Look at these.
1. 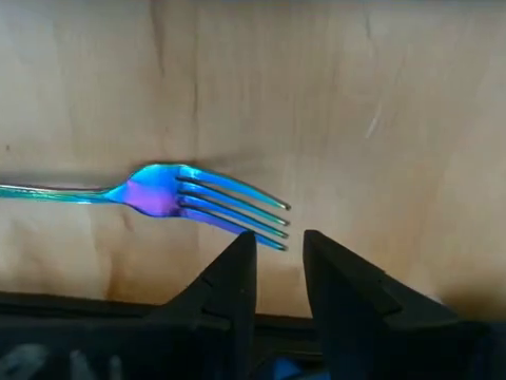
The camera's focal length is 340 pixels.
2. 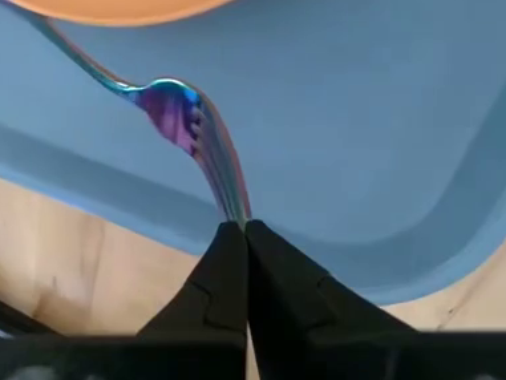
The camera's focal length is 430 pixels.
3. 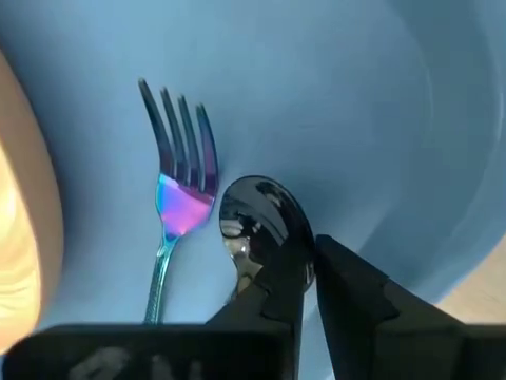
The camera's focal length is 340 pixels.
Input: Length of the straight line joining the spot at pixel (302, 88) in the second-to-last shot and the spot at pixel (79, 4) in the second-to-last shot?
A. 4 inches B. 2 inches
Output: A
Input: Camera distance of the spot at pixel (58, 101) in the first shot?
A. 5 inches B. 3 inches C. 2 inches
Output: A
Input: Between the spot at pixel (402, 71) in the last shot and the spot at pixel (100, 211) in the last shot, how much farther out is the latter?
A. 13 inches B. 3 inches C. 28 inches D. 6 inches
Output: B
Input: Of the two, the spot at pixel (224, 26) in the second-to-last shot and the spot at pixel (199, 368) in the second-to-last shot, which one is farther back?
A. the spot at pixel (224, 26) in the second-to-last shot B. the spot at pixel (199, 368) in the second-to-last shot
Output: A
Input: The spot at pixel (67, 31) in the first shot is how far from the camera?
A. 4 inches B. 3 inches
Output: A
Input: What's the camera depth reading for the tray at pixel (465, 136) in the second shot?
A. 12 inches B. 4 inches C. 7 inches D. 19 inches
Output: C
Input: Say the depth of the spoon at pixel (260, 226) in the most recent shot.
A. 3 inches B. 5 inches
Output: B
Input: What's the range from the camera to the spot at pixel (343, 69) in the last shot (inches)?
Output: 4 inches
